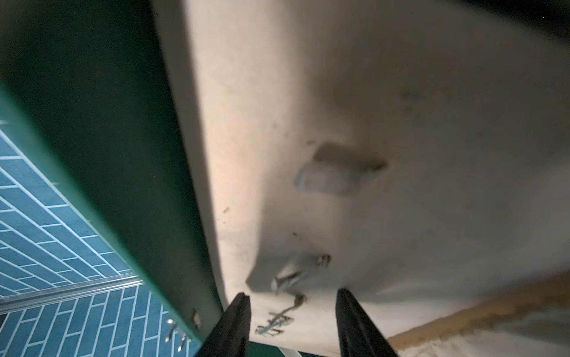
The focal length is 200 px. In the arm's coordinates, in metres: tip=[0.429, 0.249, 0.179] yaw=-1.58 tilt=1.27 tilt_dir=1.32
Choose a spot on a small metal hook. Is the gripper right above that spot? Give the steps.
Small metal hook: at (292, 274)
Spot straight below the gripper: (289, 299)
Error right in the image ≈ 0.005 m
Error up in the image ≈ 0.016 m
Image right, in the arm's axes = (cos(yaw), sin(yaw)) = (cos(-1.58), sin(-1.58)) = (-0.009, -1.000)
Image up, in the arm's axes = (-sin(yaw), cos(yaw)) = (1.000, -0.009)
Move = error right * image right + error up * image up = 0.005 * (-0.009, -1.000) + 0.016 * (1.000, -0.009) = (0.016, -0.005) m
Target = tip + move = (0.429, 0.249) + (0.016, -0.005) = (0.445, 0.244) m
Length of the move = sqrt(0.016^2 + (-0.005)^2) = 0.017 m
Lined up (within 0.02 m)? 0.017 < 0.02, so yes
